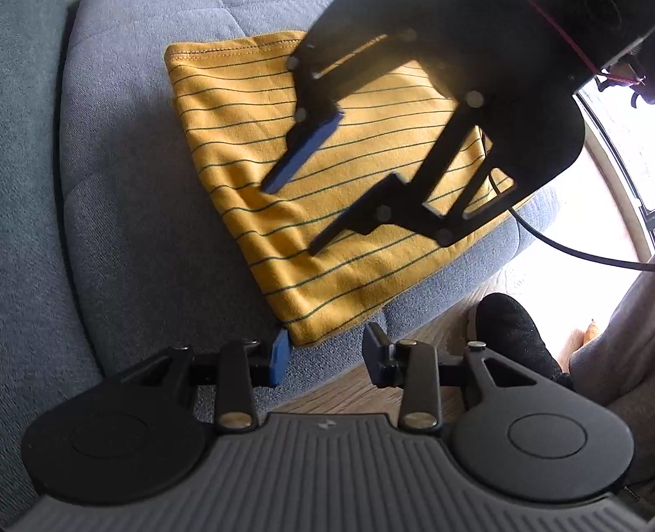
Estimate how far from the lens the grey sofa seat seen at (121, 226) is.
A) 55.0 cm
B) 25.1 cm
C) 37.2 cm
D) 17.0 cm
D)
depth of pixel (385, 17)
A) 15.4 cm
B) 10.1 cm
B)
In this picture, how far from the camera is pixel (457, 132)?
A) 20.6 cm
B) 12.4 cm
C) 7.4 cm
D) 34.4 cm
B)
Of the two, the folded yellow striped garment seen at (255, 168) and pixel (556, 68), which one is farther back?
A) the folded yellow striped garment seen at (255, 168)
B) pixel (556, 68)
A)
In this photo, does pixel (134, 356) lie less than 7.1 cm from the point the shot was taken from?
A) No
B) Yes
A)
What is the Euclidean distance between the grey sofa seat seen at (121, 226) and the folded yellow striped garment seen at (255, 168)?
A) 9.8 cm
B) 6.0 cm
A)
